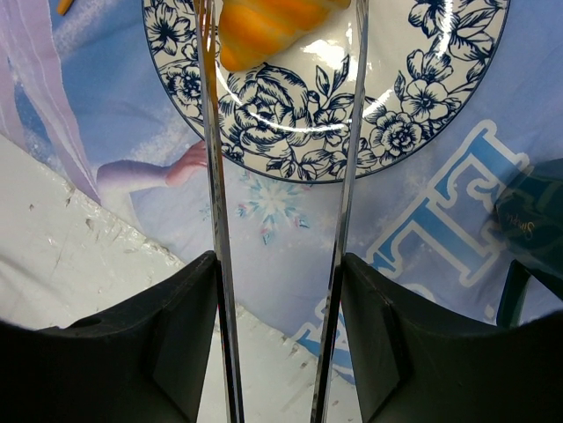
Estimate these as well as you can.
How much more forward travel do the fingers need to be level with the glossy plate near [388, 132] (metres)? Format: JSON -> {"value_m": 0.105}
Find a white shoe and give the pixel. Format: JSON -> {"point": null}
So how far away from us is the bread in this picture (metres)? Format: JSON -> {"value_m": 0.190}
